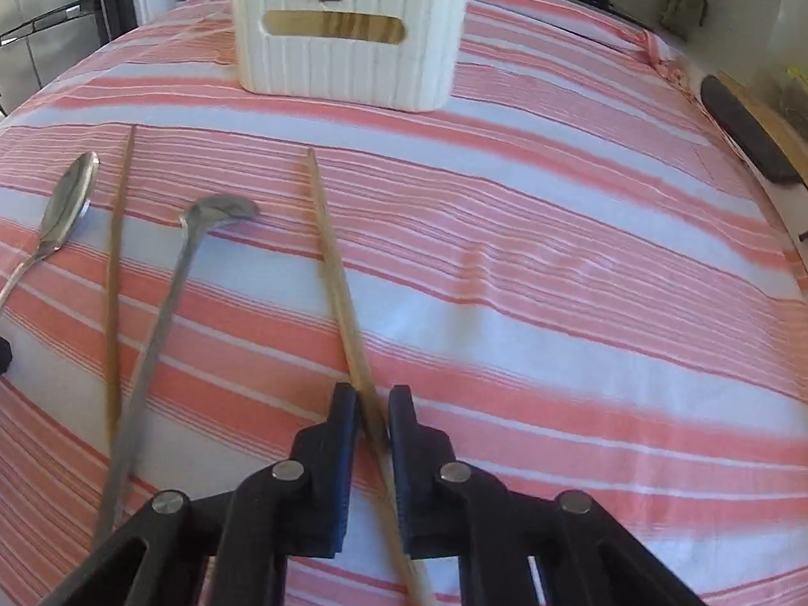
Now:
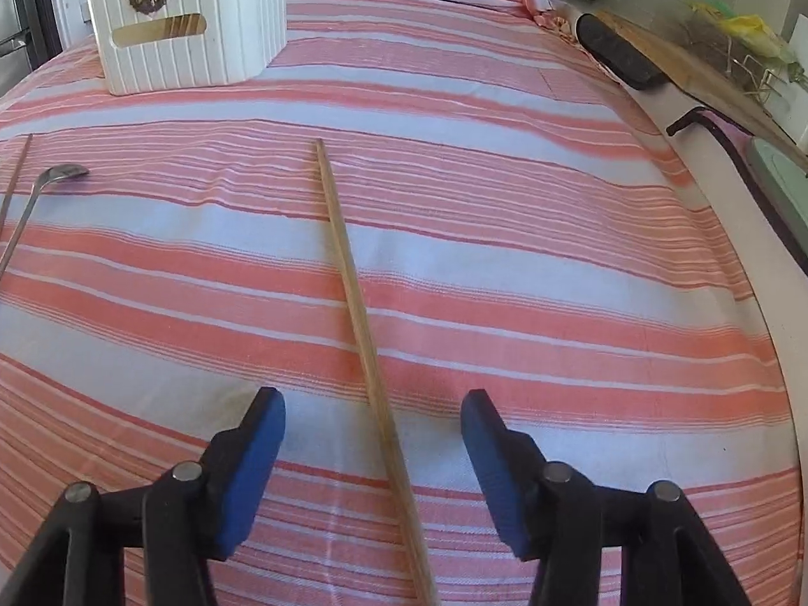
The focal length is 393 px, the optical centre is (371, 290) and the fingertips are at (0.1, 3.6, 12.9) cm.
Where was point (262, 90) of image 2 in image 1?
[461, 131]
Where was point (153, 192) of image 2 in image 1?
[390, 270]
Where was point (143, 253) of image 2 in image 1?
[411, 372]
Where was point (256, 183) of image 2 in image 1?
[519, 280]
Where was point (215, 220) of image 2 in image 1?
[495, 331]
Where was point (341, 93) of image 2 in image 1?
[551, 156]
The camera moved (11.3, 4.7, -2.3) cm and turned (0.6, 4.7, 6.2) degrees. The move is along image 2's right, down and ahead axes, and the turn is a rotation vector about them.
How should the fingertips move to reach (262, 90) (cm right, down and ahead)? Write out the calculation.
Match in image 1: (461, 131)
Lens distortion: too large to triangulate
Depth ≈ 26.3 cm
Right of the camera ≈ -8.3 cm
Down from the camera ≈ -15.3 cm
Offset = (right, down, depth) - fingertips = (-8.3, -15.3, 26.3) - (0.1, 3.6, 12.9) = (-8.4, -18.9, 13.4) cm
If I closed now, would that point be between the fingertips? no
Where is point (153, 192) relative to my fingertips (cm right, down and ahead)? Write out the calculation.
Match in image 1: (390, 270)
Lens distortion: too large to triangulate
Depth ≈ 18.8 cm
Right of the camera ≈ -12.0 cm
Down from the camera ≈ -5.5 cm
Offset = (right, down, depth) - fingertips = (-12.0, -5.5, 18.8) - (0.1, 3.6, 12.9) = (-12.1, -9.1, 5.9) cm
If I closed now, would that point be between the fingertips? no
